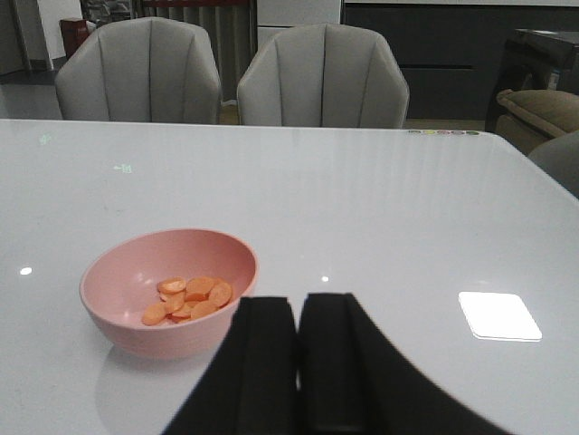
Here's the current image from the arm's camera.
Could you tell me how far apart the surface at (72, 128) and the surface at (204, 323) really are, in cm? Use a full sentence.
Measured point to point, the surface at (72, 128) and the surface at (204, 323) are 72.5 centimeters apart.
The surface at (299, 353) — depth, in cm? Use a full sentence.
Measured from the camera, the surface at (299, 353) is 9.0 centimeters away.
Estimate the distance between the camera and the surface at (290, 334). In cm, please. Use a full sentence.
The surface at (290, 334) lies at roughly 9.3 centimeters from the camera.
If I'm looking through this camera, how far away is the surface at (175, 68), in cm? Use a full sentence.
Seen from the camera, the surface at (175, 68) lies at a depth of 129.8 centimeters.
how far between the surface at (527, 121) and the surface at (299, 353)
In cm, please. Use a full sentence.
The distance separating the surface at (527, 121) and the surface at (299, 353) is roughly 148.4 centimeters.
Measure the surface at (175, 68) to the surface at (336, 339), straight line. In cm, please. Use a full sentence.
The distance of the surface at (175, 68) from the surface at (336, 339) is about 132.4 centimeters.
